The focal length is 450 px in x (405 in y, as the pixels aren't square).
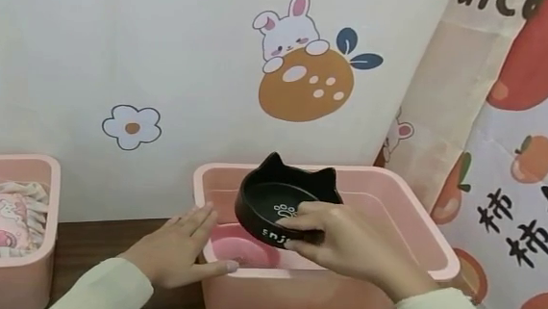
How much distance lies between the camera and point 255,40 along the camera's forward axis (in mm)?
606

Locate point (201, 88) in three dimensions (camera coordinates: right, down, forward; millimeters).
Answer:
(-98, -101, 621)

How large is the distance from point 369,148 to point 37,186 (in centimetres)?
53.7

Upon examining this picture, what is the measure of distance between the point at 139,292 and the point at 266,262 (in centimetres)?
36.7

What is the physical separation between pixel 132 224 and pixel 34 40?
1.307ft

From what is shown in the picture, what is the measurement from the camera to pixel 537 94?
58.2 cm

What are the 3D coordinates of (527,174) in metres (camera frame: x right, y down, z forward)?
(0.274, 0.028, 0.597)

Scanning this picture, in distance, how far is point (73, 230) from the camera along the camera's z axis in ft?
2.335

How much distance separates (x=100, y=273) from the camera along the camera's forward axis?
0.391 m

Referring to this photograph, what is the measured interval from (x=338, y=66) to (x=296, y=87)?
0.061 m

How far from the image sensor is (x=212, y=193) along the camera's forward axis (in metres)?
0.679

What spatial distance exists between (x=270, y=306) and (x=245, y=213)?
0.174m

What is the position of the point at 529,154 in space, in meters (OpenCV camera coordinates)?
(0.274, 0.003, 0.594)

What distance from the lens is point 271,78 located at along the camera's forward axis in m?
0.655

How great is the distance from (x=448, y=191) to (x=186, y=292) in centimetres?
41.2

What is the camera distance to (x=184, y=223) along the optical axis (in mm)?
565

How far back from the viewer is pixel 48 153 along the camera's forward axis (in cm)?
62.2

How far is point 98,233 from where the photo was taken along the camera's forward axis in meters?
0.731
